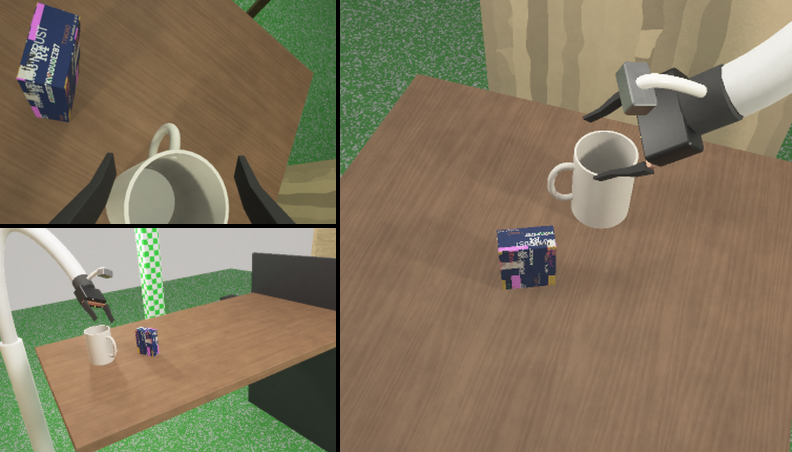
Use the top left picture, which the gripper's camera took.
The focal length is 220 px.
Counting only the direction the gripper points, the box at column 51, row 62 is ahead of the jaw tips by 7cm.
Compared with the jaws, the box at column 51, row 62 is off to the left.
